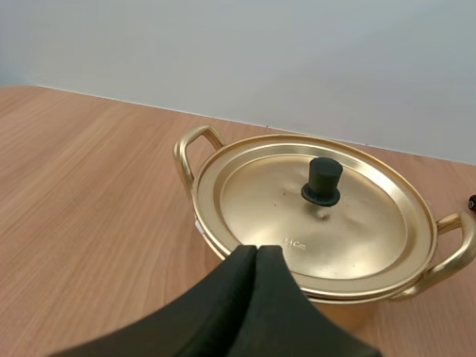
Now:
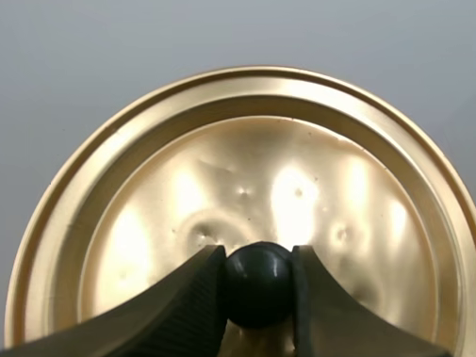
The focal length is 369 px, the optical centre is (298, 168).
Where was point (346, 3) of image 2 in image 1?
out of view
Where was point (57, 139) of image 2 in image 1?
out of view
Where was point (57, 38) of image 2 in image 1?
out of view
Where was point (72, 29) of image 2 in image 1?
out of view
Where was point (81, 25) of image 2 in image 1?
out of view
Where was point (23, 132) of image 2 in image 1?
out of view
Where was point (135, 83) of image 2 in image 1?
out of view
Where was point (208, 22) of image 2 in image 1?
out of view
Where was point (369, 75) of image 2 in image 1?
out of view
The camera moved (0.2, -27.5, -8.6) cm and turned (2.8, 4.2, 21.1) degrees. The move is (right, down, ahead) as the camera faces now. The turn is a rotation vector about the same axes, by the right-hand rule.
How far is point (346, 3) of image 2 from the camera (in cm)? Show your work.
In image 1: out of view, so can't triangulate
Depth by eye ≈ 36.1 cm
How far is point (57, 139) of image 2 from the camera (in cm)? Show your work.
In image 1: out of view, so can't triangulate
Depth by eye ≈ 35.4 cm
